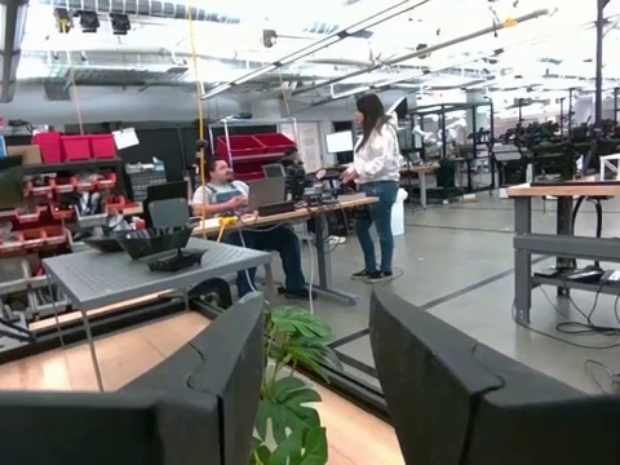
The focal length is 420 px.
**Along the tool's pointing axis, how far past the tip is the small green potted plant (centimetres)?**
15.7

